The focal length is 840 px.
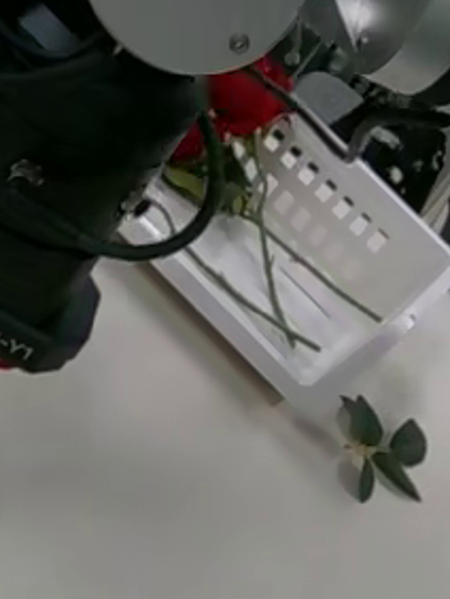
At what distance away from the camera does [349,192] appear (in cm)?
88.1

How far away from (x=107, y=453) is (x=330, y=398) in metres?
0.21

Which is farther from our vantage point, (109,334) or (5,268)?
(109,334)

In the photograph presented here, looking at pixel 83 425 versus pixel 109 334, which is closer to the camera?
pixel 83 425

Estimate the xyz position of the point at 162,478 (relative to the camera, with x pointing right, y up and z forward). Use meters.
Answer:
(-0.043, -0.123, 0.563)

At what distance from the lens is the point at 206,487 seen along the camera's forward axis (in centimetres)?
58.3

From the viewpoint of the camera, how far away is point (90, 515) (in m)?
0.51

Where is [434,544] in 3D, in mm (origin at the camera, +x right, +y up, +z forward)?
(179, -208, 693)

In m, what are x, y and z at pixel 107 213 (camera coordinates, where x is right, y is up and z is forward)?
(-0.044, 0.031, 0.322)

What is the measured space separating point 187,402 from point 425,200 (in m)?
0.77

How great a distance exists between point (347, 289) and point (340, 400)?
0.542 feet

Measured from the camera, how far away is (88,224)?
1.053 ft

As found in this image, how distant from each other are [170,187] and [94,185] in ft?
1.74

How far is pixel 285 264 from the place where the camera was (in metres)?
0.86

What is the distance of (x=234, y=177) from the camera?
0.85 m

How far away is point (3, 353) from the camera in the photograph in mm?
362

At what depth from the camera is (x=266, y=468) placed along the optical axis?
637 millimetres

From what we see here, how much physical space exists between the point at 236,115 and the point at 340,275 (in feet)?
0.65

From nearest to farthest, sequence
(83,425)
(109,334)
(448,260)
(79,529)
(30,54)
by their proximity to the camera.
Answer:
(30,54)
(79,529)
(83,425)
(109,334)
(448,260)

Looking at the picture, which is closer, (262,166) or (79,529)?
(79,529)

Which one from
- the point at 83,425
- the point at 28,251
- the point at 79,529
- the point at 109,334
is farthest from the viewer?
the point at 109,334

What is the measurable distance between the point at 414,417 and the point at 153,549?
39.4 cm

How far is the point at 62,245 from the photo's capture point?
1.082 feet
